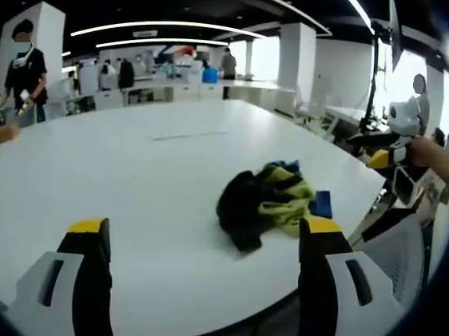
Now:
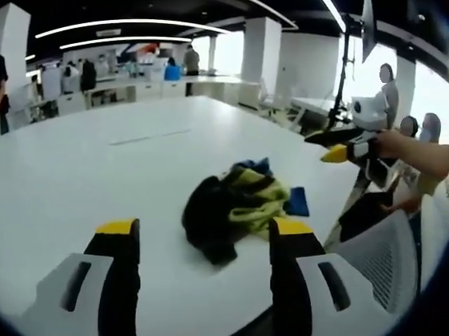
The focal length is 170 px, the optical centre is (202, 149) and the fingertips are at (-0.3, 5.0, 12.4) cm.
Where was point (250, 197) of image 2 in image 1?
[279, 193]
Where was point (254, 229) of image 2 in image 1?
[279, 223]
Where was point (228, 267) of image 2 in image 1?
[253, 255]
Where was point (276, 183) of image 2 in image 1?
[304, 182]
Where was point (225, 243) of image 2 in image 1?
[253, 233]
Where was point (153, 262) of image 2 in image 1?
[184, 245]
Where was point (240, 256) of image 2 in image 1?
[265, 246]
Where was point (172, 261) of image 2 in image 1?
[203, 246]
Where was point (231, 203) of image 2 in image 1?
[261, 197]
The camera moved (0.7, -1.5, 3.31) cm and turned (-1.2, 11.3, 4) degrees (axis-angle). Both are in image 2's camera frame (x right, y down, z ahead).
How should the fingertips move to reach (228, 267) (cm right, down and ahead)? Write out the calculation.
In image 1: (253, 255)
Lens distortion: too large to triangulate
Depth: about 20.4 cm
Right of the camera: about 3.8 cm
Down from the camera: about 17.3 cm
From the fingertips = (right, down, depth) - fingertips = (3.8, 17.3, 20.4) - (-0.3, 5.0, 12.4) = (4.1, 12.3, 8.0) cm
Between the fingers? no
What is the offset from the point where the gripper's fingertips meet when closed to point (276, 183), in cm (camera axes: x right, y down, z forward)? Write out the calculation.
In image 1: (304, 182)
Lens distortion: too large to triangulate
Depth: about 27.3 cm
Right of the camera: about 12.9 cm
Down from the camera: about 5.8 cm
From the fingertips = (right, down, depth) - fingertips = (12.9, 5.8, 27.3) - (-0.3, 5.0, 12.4) = (13.2, 0.8, 14.9) cm
Between the fingers? no
